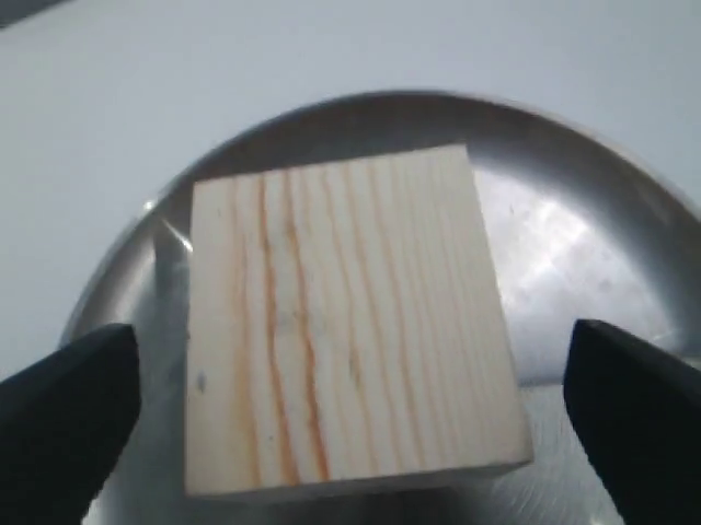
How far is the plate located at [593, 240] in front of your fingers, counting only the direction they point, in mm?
102 millimetres

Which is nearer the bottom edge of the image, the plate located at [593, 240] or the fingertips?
The fingertips

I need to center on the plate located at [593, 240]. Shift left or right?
Right

